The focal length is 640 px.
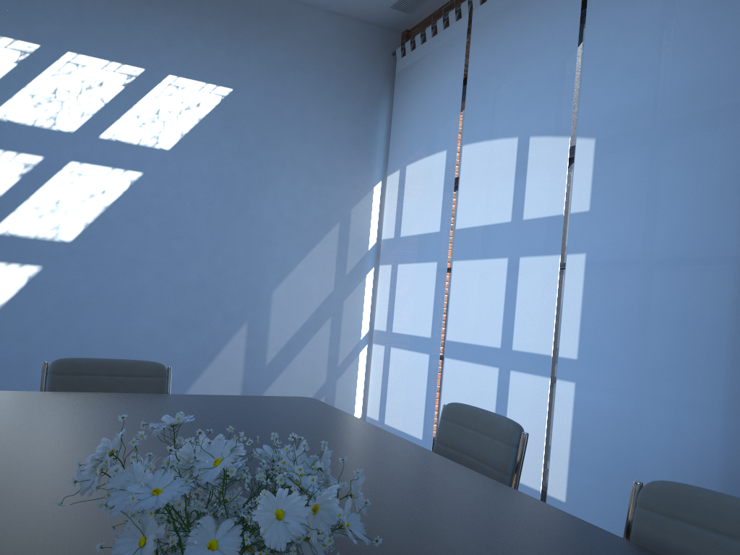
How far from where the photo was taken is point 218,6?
5.54 meters

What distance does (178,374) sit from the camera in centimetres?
548

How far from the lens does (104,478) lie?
1.49 m

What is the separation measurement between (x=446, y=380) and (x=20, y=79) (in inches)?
158

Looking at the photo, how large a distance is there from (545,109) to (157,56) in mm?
3239

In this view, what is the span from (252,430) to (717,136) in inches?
99.4

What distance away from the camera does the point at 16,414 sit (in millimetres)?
2105

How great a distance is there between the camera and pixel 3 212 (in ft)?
16.0

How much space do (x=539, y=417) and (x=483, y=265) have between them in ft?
3.95

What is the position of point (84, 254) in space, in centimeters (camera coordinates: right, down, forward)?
(-229, -39, 514)

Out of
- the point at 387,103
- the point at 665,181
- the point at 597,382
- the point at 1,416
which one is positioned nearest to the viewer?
the point at 1,416

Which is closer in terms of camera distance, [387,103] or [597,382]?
[597,382]

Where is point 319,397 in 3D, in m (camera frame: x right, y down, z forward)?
(-0.47, 0.89, 6.04)

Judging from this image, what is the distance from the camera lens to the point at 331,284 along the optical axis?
19.9 ft

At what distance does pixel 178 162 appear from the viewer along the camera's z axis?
5431 millimetres

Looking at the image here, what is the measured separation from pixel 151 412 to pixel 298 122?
4.11 meters

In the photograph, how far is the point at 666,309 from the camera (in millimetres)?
3202

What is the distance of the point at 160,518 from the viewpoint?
0.63m

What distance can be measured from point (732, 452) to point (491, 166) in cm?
256

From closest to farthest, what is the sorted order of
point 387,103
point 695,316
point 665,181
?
point 695,316 < point 665,181 < point 387,103

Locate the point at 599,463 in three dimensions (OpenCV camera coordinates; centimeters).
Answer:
(126, 88, 351)

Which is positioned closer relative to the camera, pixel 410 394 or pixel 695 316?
pixel 695 316

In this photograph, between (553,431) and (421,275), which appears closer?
(553,431)
